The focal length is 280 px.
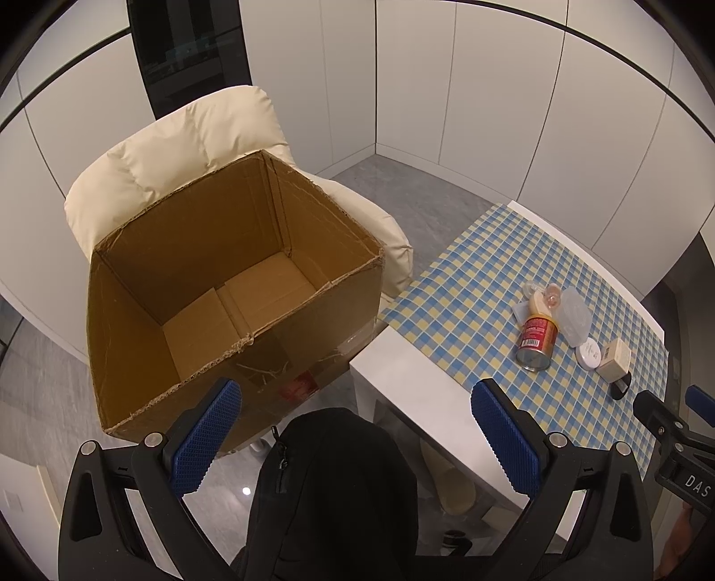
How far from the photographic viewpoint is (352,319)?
279mm

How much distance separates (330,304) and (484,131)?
128.1 cm

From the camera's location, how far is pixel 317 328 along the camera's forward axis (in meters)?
0.24

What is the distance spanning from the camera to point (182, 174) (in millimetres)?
448

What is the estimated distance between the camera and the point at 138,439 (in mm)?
158

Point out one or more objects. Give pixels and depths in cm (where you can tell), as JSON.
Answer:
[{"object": "black bag", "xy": [330, 487]}, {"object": "dark glass panel", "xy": [187, 49]}, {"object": "cream armchair", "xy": [187, 134], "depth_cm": 41.3}, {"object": "empty cardboard box", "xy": [232, 286], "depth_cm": 46.9}]

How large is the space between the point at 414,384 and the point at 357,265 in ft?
0.55

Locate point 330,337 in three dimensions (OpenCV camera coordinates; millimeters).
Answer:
(-26, 35, 270)

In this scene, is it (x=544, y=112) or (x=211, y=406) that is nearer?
(x=211, y=406)

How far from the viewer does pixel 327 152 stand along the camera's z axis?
4.104 ft

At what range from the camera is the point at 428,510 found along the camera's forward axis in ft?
1.93

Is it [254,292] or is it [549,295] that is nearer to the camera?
[549,295]

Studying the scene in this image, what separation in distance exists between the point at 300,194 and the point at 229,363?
237 millimetres

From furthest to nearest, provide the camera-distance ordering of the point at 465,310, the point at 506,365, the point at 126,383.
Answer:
the point at 465,310 > the point at 506,365 > the point at 126,383

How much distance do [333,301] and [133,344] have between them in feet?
0.96

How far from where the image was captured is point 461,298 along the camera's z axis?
0.41 m

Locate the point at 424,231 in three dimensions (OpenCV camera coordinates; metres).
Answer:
(0.299, -0.309, 1.140)

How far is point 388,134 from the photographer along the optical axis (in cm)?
137.7
